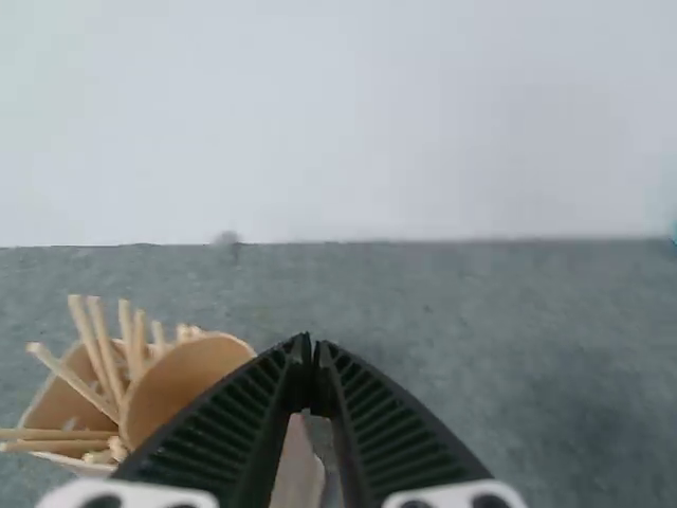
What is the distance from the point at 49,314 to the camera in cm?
56.4

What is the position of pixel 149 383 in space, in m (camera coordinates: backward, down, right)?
(-0.272, 0.073, -0.113)

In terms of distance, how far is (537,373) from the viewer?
1.347 feet

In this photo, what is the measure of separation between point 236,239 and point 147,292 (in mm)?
126

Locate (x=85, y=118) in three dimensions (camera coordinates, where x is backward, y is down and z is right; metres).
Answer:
(-0.498, -0.141, -0.273)

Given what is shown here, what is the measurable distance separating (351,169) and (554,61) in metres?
0.221

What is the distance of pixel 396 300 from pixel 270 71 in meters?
0.253

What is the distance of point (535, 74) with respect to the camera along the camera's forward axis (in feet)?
1.403

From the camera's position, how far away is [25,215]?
2.008 feet

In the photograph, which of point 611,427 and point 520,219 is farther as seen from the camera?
point 520,219

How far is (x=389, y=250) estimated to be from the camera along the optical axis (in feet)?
1.763

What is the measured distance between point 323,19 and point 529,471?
396 mm

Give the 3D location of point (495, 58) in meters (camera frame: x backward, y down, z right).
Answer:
(-0.418, -0.170, 0.128)

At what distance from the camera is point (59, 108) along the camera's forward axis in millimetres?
490

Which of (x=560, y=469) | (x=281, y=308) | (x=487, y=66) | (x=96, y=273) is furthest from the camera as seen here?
(x=96, y=273)

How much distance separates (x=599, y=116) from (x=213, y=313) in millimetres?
443

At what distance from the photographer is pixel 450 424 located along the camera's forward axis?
15.48 inches

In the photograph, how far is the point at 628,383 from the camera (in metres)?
0.393

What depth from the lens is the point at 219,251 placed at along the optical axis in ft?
1.948

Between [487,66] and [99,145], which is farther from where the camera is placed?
[99,145]

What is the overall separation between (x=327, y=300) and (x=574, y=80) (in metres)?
0.314

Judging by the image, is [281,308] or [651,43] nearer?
[651,43]

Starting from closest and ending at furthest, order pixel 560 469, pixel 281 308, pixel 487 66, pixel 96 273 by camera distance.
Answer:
1. pixel 560 469
2. pixel 487 66
3. pixel 281 308
4. pixel 96 273
